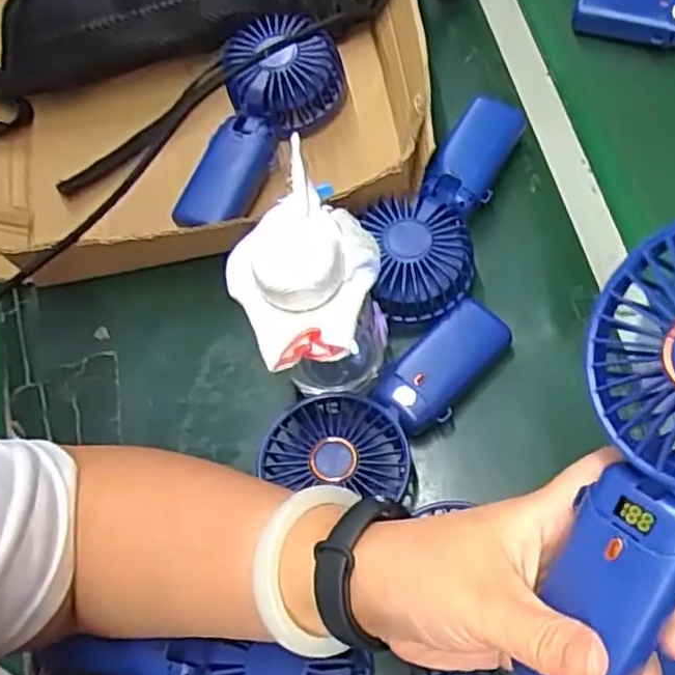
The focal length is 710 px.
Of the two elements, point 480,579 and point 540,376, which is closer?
point 480,579

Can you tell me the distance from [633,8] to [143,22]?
14.79 inches

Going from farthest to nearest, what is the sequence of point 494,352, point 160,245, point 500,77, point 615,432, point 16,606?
point 500,77, point 160,245, point 494,352, point 16,606, point 615,432

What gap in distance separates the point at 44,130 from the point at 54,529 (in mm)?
340

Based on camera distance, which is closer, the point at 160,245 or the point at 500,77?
the point at 160,245

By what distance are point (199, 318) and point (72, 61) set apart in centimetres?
21.9

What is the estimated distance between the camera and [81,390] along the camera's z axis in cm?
49.9

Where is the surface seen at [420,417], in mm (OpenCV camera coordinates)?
(53, 50, 435)

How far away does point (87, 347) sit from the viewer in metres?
0.511

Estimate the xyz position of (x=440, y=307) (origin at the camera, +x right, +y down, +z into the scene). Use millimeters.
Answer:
(70, -19, 467)

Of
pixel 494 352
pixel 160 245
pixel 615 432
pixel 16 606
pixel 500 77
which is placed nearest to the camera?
pixel 615 432

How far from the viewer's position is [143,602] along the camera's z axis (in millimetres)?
360

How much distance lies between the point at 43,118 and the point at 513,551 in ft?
1.613

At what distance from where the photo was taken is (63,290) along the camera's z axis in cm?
53.2

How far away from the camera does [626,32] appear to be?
0.562 metres

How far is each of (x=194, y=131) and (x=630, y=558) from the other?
1.369 feet

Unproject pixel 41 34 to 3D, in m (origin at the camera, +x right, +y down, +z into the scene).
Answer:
(-0.203, -0.212, 0.547)

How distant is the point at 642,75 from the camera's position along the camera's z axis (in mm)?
568

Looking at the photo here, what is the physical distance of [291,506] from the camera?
1.068 ft

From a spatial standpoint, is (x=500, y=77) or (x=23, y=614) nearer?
(x=23, y=614)

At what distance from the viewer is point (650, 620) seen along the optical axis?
8.96 inches

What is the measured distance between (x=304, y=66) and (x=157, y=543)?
1.131ft

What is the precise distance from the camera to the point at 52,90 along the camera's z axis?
1.906 feet
